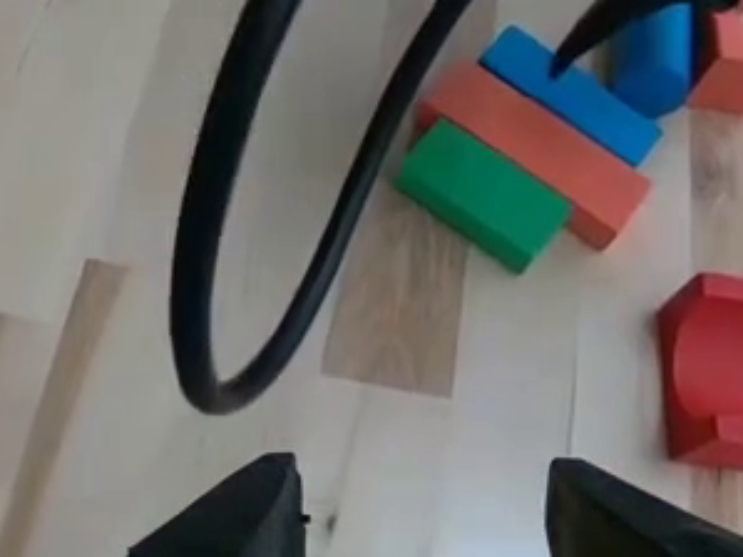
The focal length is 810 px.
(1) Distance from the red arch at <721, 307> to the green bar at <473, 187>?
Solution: Approximately 3.8 in
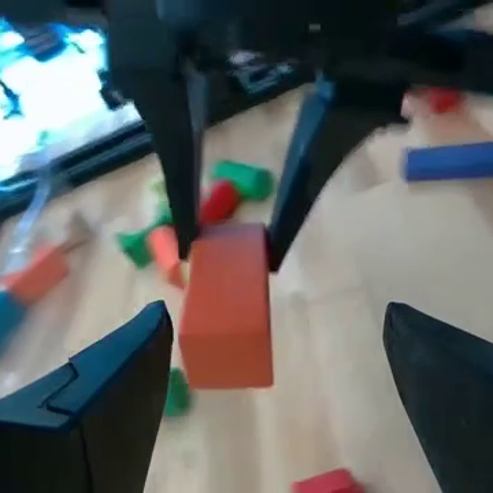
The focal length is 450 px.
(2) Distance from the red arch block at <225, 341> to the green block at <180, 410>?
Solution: Approximately 7.2 in
